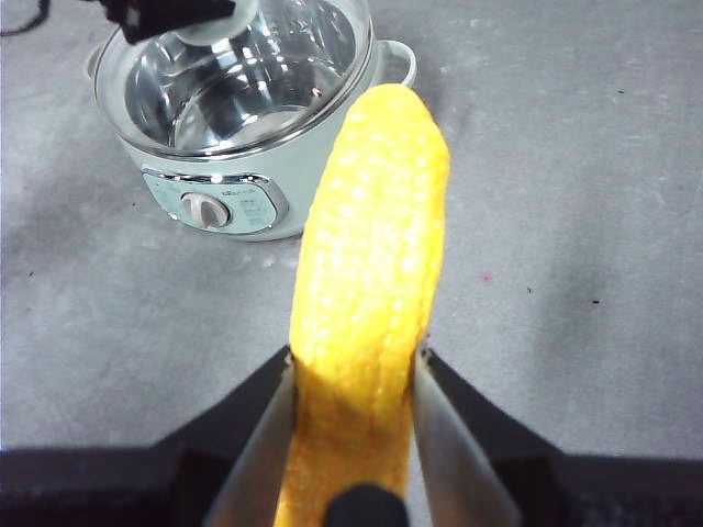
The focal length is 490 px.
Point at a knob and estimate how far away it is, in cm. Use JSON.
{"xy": [203, 209], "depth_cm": 40.5}
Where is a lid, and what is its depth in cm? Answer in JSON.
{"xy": [181, 96], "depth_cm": 48.5}
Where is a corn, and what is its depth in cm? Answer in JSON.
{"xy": [369, 266], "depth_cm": 11.5}
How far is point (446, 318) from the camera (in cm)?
42.4
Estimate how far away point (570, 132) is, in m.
0.50
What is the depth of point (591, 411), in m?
0.38
